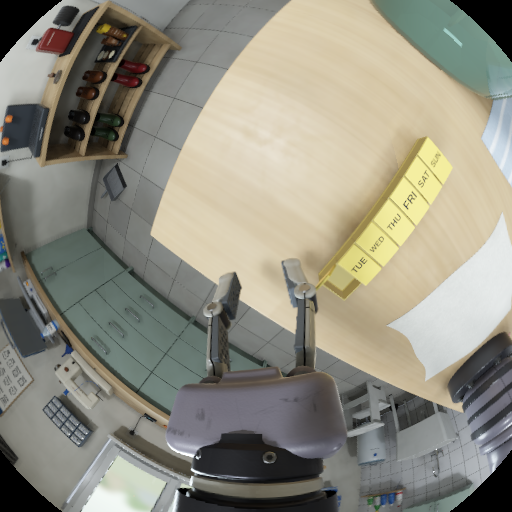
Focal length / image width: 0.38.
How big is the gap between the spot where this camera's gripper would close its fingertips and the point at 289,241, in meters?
0.081

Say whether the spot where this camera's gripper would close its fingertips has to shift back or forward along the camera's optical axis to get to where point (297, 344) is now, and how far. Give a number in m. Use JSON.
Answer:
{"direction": "back", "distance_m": 0.058}

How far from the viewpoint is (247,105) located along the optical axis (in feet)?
0.490

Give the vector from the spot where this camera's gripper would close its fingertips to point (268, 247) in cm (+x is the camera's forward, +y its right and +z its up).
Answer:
(7.4, 1.0, 2.9)

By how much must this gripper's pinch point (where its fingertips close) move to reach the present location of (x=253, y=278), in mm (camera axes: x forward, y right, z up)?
(93, -6, -5)

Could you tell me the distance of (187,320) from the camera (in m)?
1.517

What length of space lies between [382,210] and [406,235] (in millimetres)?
35

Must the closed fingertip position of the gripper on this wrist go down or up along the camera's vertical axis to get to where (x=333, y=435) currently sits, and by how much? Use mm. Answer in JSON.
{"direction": "down", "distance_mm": 23}

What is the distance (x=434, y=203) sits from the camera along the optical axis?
13.6 centimetres

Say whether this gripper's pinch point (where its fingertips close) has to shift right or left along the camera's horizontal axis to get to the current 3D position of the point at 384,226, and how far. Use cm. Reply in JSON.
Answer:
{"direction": "right", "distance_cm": 11.0}

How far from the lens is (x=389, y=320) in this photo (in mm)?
198

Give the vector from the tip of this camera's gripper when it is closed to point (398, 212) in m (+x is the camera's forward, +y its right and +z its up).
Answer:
(0.006, 0.121, 0.058)

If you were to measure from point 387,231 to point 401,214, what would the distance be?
2.1cm

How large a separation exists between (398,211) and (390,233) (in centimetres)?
2.1

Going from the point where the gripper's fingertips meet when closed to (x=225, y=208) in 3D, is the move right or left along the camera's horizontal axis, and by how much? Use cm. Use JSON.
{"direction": "left", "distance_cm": 3.5}

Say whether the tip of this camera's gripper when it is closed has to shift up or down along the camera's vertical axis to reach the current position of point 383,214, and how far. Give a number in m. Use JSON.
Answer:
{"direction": "up", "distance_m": 0.056}

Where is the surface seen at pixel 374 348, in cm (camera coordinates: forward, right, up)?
(21.9, 17.0, -13.3)

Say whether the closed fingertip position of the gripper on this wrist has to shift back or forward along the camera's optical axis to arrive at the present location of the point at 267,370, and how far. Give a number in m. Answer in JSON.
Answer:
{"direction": "back", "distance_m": 0.071}

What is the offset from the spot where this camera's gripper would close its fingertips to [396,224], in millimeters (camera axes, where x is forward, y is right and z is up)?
(11, 121, 48)

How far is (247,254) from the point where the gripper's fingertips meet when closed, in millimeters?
87
